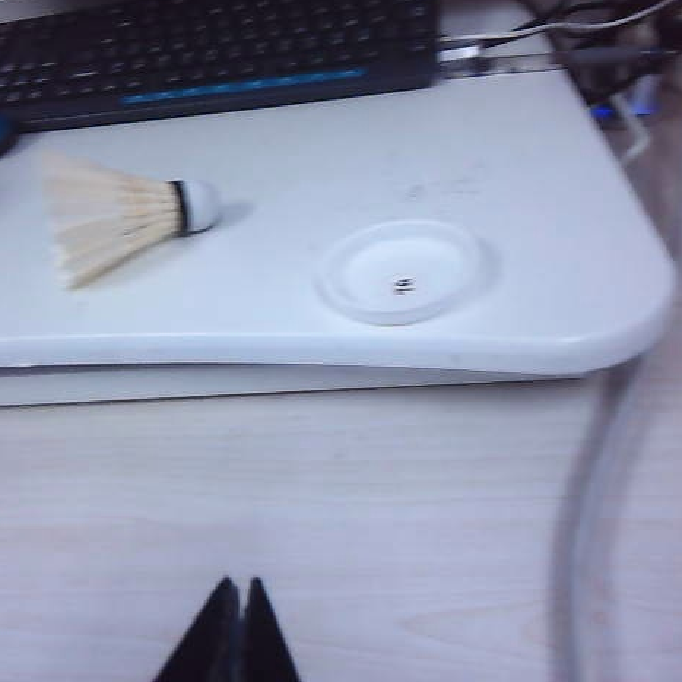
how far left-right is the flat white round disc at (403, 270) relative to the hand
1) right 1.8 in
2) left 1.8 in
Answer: 1)
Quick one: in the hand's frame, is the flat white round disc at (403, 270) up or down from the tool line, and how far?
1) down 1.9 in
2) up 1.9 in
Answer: 1)
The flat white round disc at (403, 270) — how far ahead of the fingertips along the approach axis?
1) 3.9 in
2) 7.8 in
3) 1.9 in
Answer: 2)
